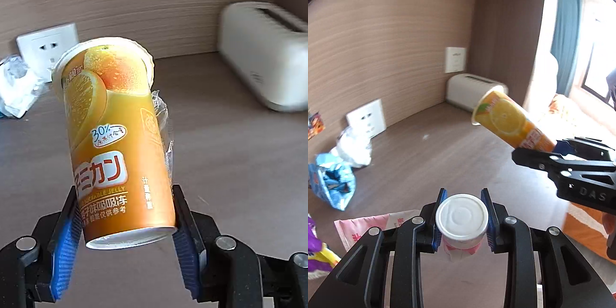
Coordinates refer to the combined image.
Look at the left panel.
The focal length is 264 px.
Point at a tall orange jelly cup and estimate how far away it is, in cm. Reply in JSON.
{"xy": [114, 141], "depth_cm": 9.7}
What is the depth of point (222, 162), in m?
0.250
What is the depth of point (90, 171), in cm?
9.5
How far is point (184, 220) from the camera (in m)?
0.091
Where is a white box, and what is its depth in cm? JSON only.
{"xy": [276, 55], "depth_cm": 25.1}
